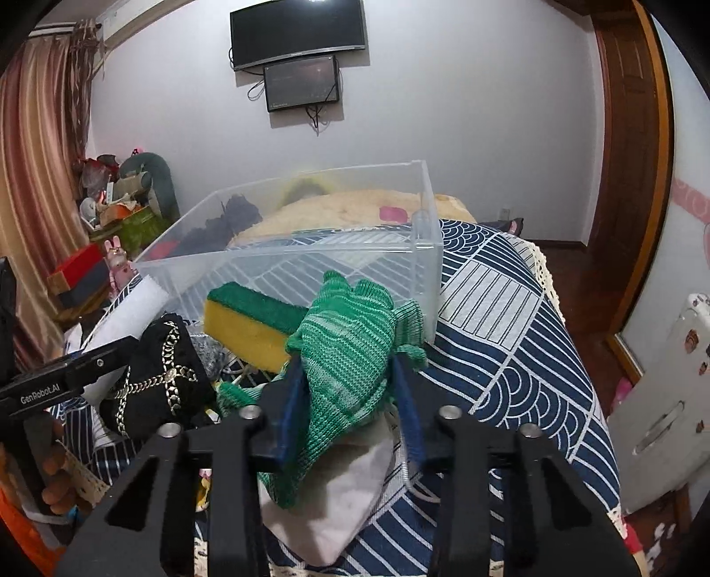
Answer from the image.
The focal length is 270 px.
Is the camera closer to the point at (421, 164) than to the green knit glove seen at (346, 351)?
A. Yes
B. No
B.
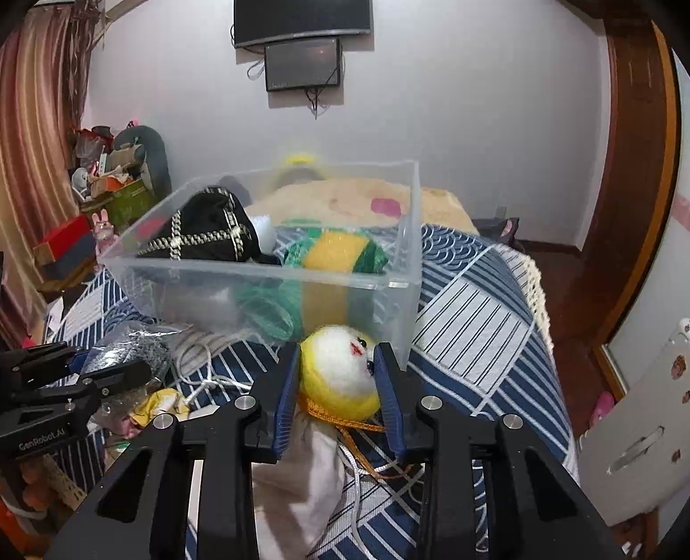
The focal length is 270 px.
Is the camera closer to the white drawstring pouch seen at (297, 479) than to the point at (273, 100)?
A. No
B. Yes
B.
